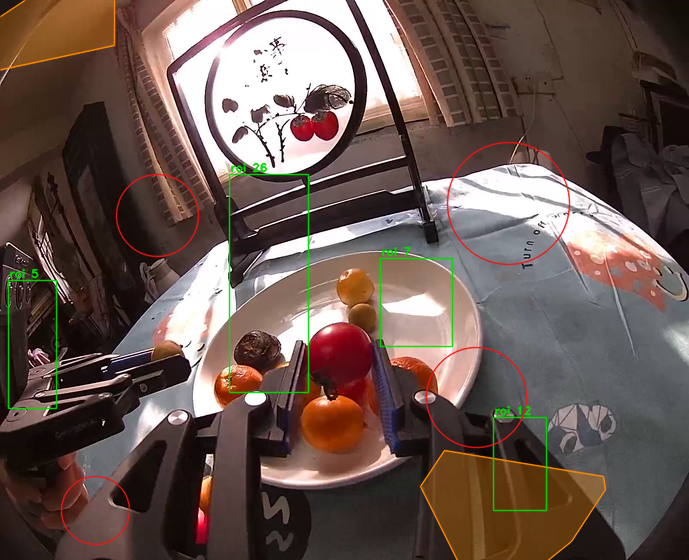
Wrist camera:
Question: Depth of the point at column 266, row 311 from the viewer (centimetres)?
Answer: 30.2

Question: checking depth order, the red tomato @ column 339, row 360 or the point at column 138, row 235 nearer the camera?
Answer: red tomato @ column 339, row 360

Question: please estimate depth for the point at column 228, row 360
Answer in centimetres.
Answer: 25.0

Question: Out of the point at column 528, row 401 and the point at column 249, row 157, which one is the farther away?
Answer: point at column 249, row 157

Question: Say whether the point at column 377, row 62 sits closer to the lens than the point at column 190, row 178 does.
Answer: yep

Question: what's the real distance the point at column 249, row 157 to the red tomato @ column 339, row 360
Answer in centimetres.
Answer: 43.2

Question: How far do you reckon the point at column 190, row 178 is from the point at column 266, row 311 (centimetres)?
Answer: 104.7

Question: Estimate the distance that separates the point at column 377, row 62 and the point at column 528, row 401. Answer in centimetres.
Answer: 41.8

